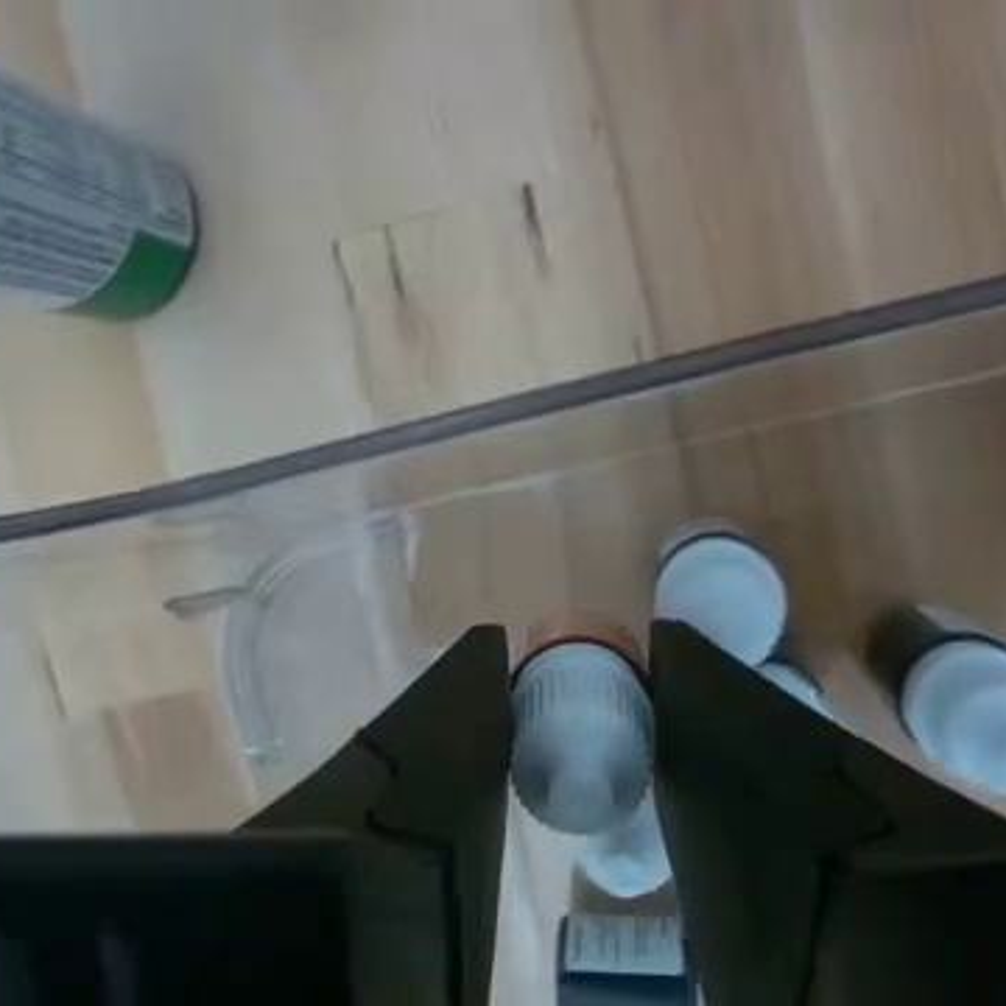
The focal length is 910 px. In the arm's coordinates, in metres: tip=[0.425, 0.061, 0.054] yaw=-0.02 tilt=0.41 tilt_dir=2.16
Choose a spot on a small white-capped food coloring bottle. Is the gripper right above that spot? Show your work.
Small white-capped food coloring bottle: at (579, 747)
Going straight down, the gripper lands at: (588, 670)
Error right in the image ≈ 0.002 m
Error up in the image ≈ -0.005 m
Image right, in the arm's axes = (cos(yaw), sin(yaw)) = (cos(-0.02), sin(-0.02)) = (1.000, -0.020)
Image up, in the arm's axes = (-sin(yaw), cos(yaw)) = (0.020, 1.000)
Move = error right · image right + error up · image up = 0.002 · (1.000, -0.020) + (-0.005) · (0.020, 1.000) = (0.002, -0.005) m
Goal = tip + move = (0.425, 0.061) + (0.002, -0.005) = (0.427, 0.056) m
Length of the move = √(0.002² + (-0.005)²) = 0.005 m
Lined up (within 0.02 m)? 0.005 < 0.02, so yes
